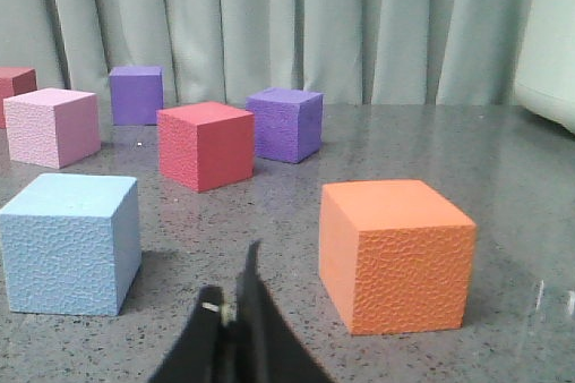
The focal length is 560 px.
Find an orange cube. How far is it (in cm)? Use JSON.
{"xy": [395, 253], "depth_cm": 26.9}
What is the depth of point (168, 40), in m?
0.758
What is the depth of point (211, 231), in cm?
39.6
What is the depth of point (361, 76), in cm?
76.2
